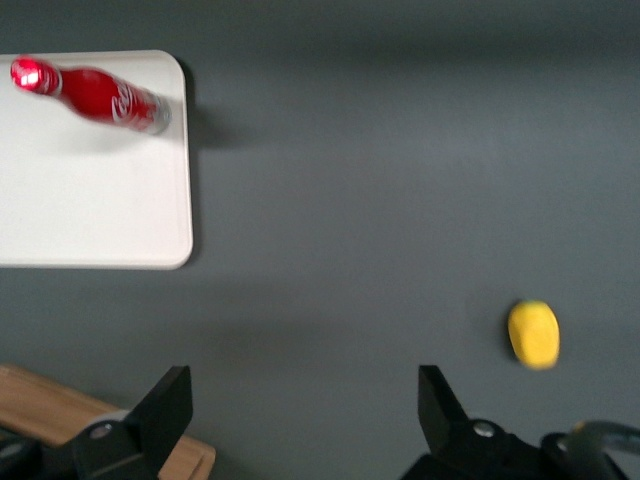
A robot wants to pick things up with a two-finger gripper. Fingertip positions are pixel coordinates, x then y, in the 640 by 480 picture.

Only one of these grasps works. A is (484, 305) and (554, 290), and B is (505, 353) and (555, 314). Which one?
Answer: B

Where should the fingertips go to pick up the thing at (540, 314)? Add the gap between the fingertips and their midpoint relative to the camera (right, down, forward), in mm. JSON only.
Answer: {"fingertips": [[495, 340], [563, 317]], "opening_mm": 88, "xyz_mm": [257, 111, 481]}

